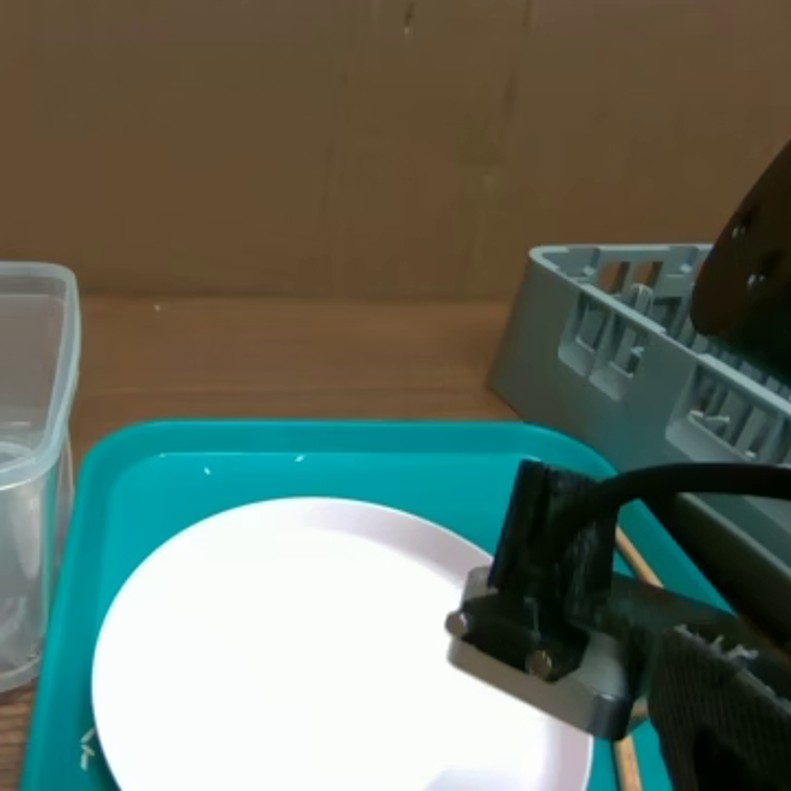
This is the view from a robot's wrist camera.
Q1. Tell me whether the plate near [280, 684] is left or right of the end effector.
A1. left

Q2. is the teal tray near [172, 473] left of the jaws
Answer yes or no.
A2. yes

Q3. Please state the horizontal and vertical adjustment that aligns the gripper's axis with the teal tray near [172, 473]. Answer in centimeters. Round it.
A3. left: 8 centimeters, then down: 14 centimeters

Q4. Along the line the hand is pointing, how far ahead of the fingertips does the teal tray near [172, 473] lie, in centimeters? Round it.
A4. 26 centimeters

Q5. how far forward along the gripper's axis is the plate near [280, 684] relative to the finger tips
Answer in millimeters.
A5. 130 millimeters

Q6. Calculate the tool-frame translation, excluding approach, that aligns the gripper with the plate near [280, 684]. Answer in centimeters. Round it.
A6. left: 1 centimeter, then down: 15 centimeters

